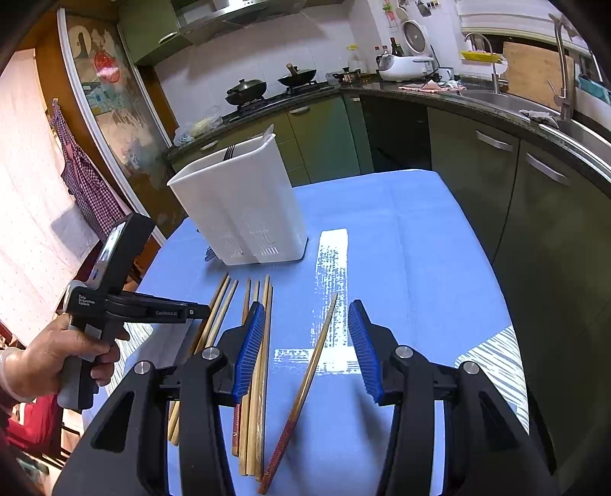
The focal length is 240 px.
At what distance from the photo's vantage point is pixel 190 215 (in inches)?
11.40

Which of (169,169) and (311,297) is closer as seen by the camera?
(311,297)

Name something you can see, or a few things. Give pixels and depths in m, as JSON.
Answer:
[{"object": "lone chopstick", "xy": [306, 385], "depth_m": 0.193}]

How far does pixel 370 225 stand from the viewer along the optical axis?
329mm

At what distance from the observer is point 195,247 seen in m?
0.437

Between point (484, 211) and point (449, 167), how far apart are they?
0.692 feet

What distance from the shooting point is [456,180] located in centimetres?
68.3

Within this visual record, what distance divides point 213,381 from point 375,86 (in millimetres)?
1373

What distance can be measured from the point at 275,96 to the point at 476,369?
204.2 cm

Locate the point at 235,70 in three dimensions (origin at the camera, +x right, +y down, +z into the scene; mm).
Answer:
(-581, -1539, 1497)

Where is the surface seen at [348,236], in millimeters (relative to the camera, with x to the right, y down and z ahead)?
(64, -21, 325)

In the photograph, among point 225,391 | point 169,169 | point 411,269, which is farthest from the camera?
point 169,169

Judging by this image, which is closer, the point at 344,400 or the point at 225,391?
the point at 225,391

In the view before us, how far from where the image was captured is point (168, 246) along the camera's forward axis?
488 millimetres

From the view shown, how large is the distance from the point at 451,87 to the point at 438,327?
39.04 inches

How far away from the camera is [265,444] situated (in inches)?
6.21

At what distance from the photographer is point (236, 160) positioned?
218mm

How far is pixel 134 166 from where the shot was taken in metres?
1.011
